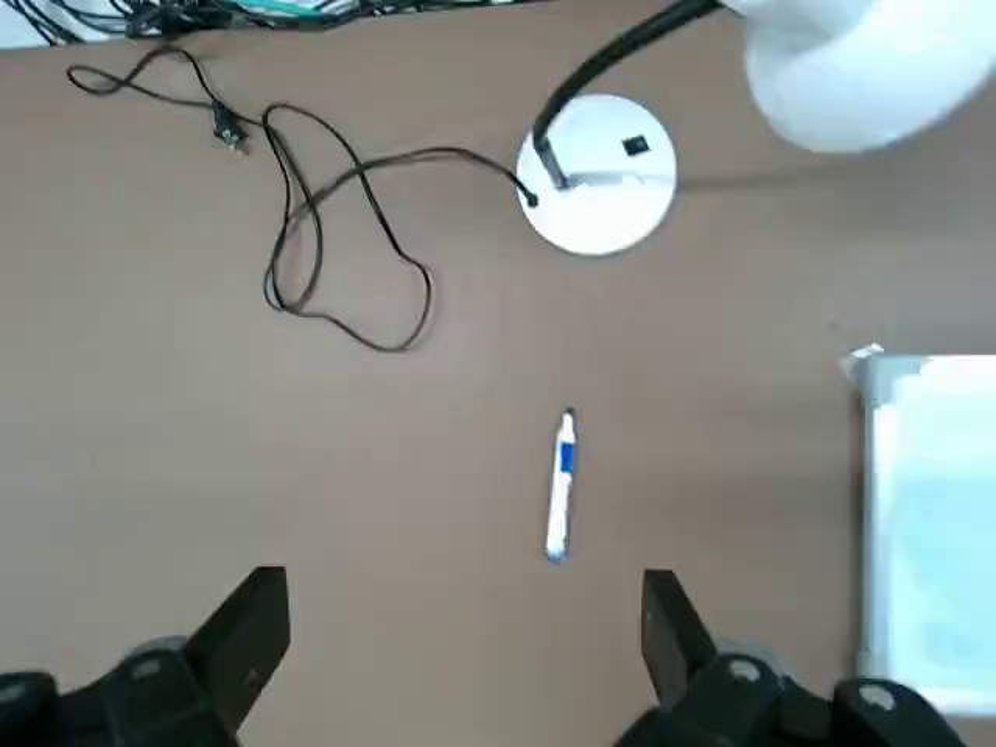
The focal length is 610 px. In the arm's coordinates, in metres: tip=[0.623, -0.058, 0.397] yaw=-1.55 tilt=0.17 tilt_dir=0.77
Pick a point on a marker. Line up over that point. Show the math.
Marker: at (565, 444)
Where the gripper would land: (550, 436)
Gap right in the picture: about 0.014 m
Gap up in the picture: about -0.006 m
Picture right, in the arm's axes = (cos(yaw), sin(yaw)) = (cos(-1.55), sin(-1.55)) = (0.021, -1.000)
Picture up, in the arm's axes = (-sin(yaw), cos(yaw)) = (1.000, 0.021)
Move = gap right * picture right + gap up * picture up = 0.014 * (0.021, -1.000) + (-0.006) * (1.000, 0.021) = (-0.006, -0.014) m
Goal = tip + move = (0.623, -0.058) + (-0.006, -0.014) = (0.617, -0.072) m
Distance to move = sqrt((-0.006)^2 + (-0.014)^2) = 0.015 m
Lined up before the move (within 0.02 m)? 0.015 < 0.02, so yes
